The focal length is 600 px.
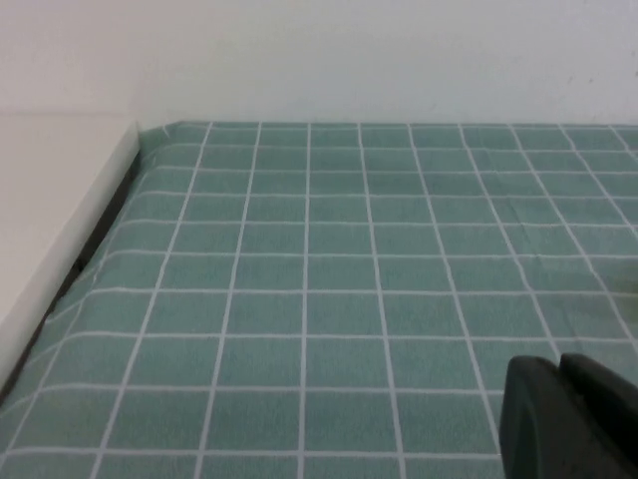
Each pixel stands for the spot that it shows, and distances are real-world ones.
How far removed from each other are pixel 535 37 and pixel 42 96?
49.0cm

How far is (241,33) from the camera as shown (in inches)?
22.81

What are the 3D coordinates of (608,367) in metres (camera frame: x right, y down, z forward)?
(0.166, 0.070, 0.353)

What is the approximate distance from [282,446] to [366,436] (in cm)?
4.3

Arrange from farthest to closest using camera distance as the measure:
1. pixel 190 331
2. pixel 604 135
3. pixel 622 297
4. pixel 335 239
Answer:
pixel 604 135
pixel 335 239
pixel 622 297
pixel 190 331

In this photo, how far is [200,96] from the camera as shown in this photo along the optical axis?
61.8 cm

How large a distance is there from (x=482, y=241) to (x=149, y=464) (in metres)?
0.281

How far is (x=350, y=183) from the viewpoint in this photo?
20.75 inches

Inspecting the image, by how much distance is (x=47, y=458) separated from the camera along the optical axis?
300mm

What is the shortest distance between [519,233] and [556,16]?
0.239 metres

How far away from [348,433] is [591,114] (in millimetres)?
471

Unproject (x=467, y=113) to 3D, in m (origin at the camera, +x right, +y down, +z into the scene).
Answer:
(0.150, -0.138, 0.627)

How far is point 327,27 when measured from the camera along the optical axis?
22.66 inches

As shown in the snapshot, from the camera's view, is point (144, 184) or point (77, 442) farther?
point (144, 184)

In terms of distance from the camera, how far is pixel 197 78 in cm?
60.6

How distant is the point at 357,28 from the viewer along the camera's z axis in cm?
57.6

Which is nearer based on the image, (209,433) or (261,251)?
(209,433)

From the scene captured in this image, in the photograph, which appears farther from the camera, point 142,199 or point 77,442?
point 142,199

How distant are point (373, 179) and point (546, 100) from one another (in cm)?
22.0

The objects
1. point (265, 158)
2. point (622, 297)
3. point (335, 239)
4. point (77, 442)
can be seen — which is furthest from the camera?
point (265, 158)

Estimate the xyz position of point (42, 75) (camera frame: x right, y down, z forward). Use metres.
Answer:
(-0.276, -0.170, 0.605)

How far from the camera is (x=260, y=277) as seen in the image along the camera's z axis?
41.8 cm

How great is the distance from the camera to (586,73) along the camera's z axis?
0.602 meters
